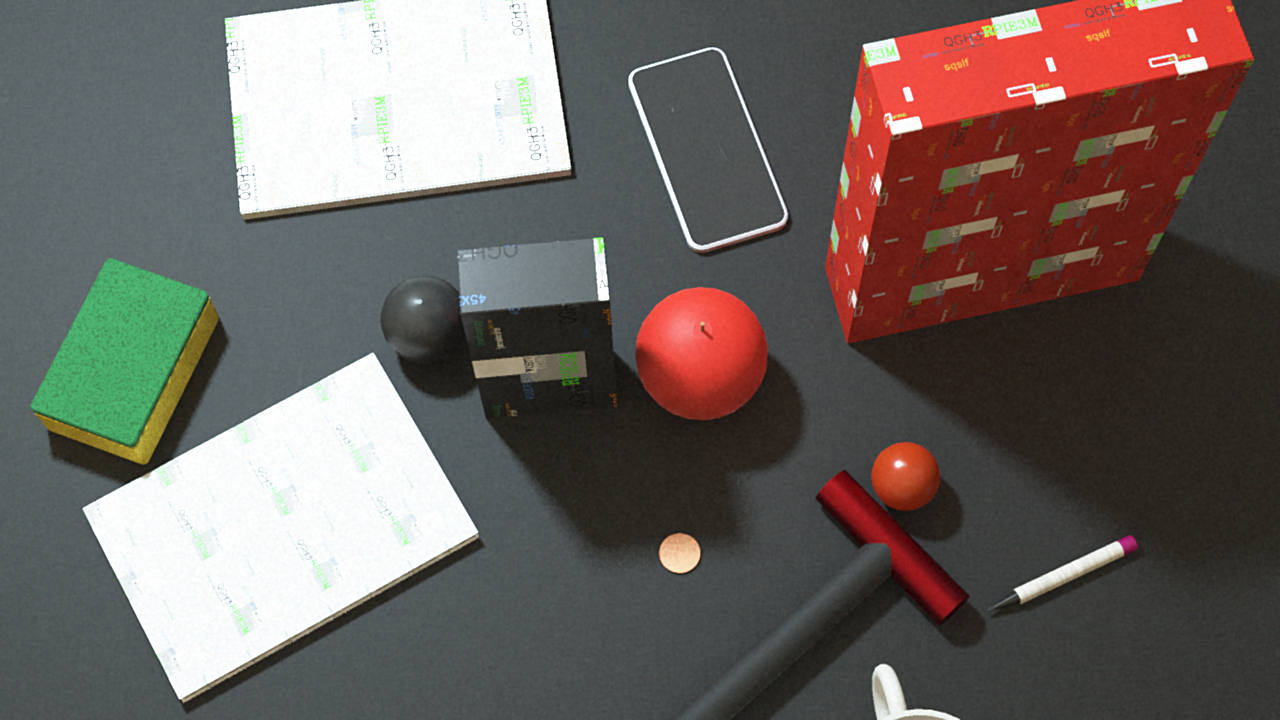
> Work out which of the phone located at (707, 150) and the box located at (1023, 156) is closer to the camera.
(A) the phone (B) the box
B
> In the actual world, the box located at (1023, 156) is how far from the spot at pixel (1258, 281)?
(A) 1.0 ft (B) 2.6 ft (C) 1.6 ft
A
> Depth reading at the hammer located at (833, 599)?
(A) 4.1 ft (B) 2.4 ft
A
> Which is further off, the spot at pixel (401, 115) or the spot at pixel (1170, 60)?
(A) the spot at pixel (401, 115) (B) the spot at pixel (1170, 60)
A
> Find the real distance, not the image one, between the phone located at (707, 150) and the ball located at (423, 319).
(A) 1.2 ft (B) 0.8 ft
B
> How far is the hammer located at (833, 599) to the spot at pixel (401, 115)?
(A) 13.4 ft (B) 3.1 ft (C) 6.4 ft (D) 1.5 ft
D
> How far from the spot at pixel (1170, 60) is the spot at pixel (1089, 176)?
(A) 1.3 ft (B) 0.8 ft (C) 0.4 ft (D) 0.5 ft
C
